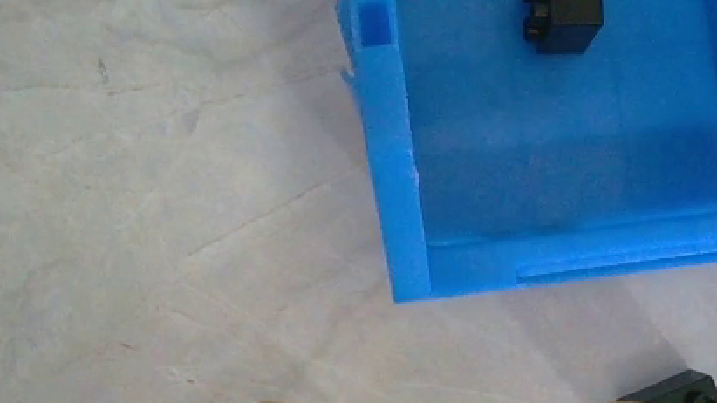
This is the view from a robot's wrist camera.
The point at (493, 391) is 0 mm above the tabletop.
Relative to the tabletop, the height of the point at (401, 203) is 95 mm.
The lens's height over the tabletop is 266 mm.
